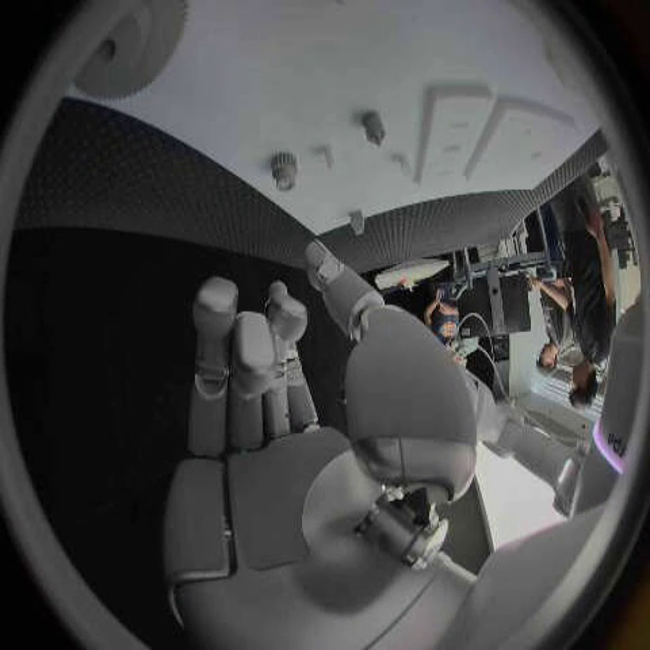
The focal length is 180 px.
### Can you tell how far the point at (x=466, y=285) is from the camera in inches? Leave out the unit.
36.8

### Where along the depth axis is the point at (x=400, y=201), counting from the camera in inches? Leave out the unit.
8.5

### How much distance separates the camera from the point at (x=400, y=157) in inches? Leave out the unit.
5.4

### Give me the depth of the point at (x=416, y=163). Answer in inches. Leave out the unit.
5.6

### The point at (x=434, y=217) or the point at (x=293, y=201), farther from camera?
point at (x=434, y=217)

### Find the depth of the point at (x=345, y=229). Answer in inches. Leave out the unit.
11.6

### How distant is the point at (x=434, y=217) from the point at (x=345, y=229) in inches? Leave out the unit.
6.6

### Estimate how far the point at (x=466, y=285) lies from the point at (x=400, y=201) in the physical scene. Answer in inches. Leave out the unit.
43.0

